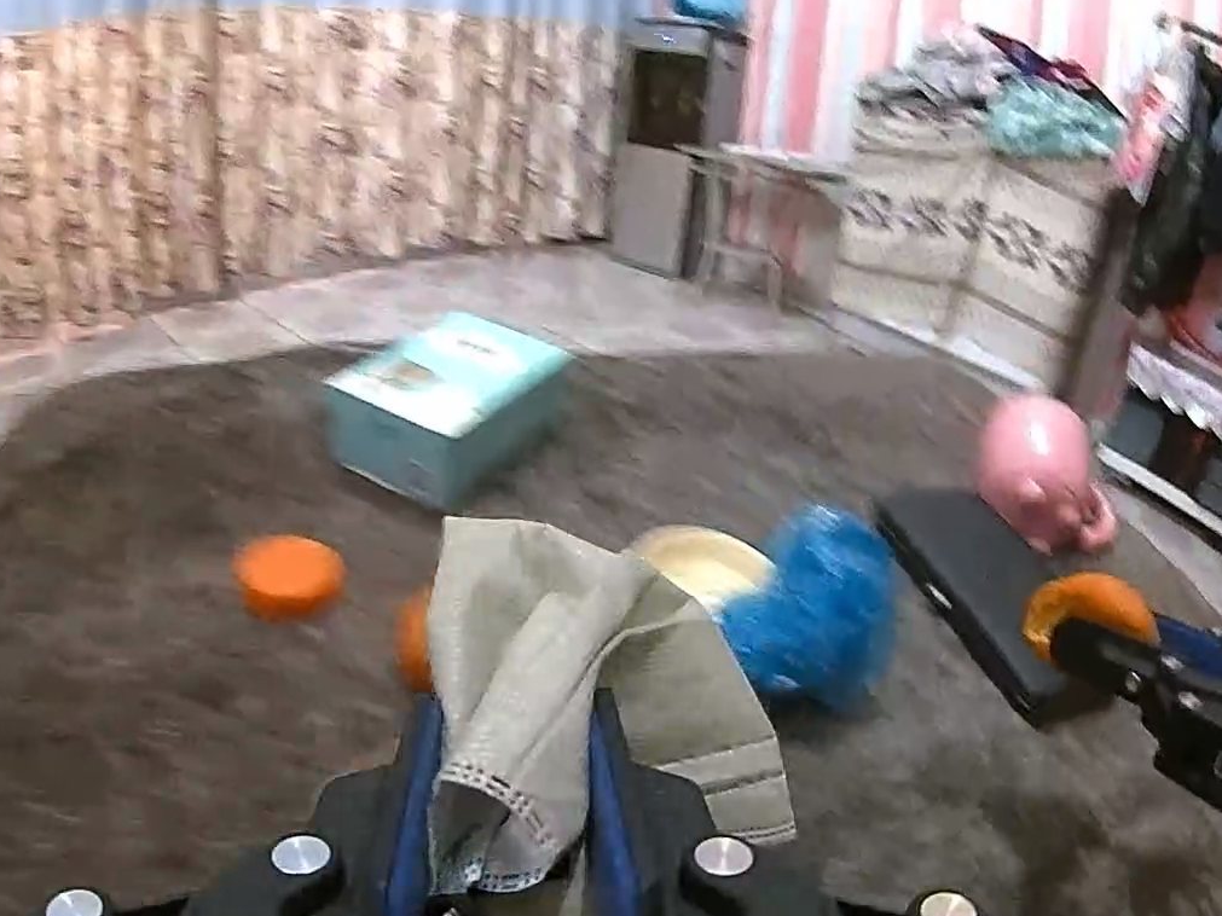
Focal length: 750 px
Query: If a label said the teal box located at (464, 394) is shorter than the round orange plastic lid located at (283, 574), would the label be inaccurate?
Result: yes
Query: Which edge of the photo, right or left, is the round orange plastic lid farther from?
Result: right
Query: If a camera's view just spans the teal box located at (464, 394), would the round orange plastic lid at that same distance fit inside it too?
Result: yes
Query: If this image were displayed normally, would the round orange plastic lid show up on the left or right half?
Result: left
